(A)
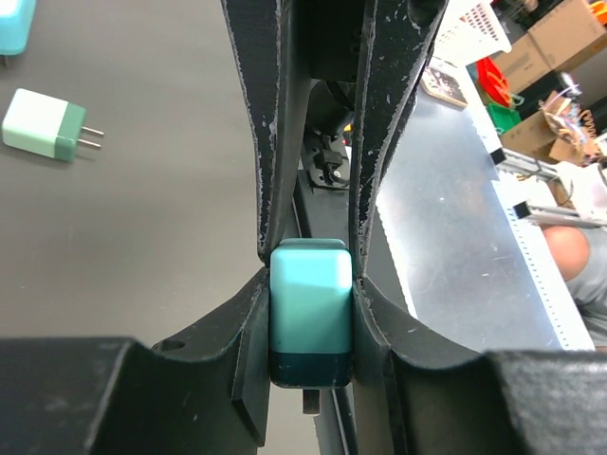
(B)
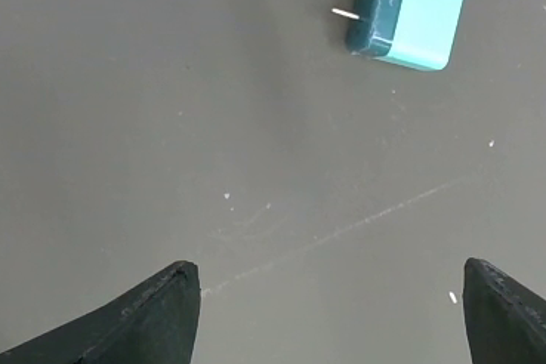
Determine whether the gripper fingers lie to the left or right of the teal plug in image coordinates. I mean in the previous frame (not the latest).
right
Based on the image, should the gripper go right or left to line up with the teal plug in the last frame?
right
